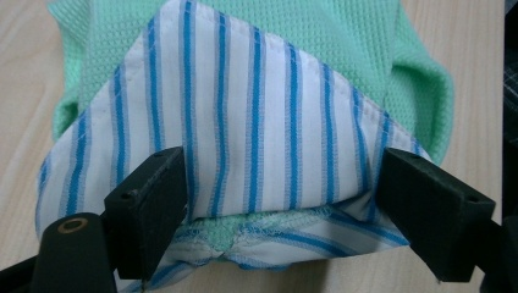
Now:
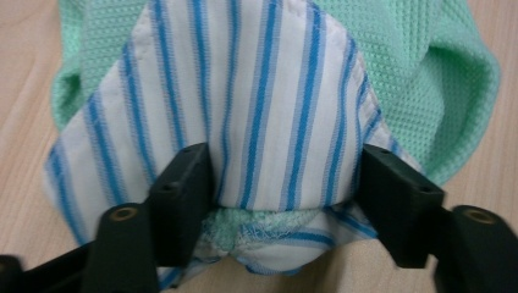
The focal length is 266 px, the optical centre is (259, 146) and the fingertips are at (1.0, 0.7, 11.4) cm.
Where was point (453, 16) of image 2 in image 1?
[405, 40]
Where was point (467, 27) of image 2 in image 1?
[417, 47]
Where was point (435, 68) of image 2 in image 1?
[402, 82]
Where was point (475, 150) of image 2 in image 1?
[448, 147]
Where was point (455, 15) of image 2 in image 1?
[406, 39]
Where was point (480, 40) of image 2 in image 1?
[430, 57]
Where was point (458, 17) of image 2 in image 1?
[409, 40]
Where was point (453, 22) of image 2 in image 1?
[406, 45]
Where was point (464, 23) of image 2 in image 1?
[414, 45]
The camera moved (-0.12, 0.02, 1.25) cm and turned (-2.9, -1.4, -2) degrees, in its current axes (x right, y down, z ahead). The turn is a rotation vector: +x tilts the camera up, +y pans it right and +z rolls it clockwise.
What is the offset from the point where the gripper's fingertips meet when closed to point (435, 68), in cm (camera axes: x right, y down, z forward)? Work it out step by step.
Same point in image 1: (402, 82)
Lens distortion: small
Corrected for the turn = (402, 82) rotated by (2.9, 1.4, 2) degrees = (415, 72)
Parallax in x = 415 - 435 = -20 px
Pixels from centre = 415 - 259 = 156 px
Depth = (focal length * move right - pixels from centre * move ahead) / parallax = (266 * (-0.12) - 156 * 1.25) / (-20) = (-31.92 - 195) / (-20) = -226.92 / (-20) = 11.3 cm
Right of the camera = (x - centre x) * depth / focal length = (435 - 259) * 11.3 / 266 = 7.5 cm
Down from the camera = (y - centre y) * depth / focal length = (68 - 146) * 11.3 / 266 = -3.3 cm
From the fingertips = (right, down, depth) - fingertips = (7.5, -3.3, 11.3) - (1.0, 0.7, 11.4) = (6.5, -4.0, -0.1) cm
Would the fingertips close on that exact spot? no
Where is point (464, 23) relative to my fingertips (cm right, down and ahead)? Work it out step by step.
Same point in image 1: (414, 45)
Lens distortion: too large to triangulate
Depth ≈ 12.1 cm
Right of the camera ≈ 9.5 cm
Down from the camera ≈ -5.7 cm
From the fingertips = (right, down, depth) - fingertips = (9.5, -5.7, 12.1) - (1.0, 0.7, 11.4) = (8.5, -6.4, 0.7) cm
Would the fingertips close on that exact spot? no
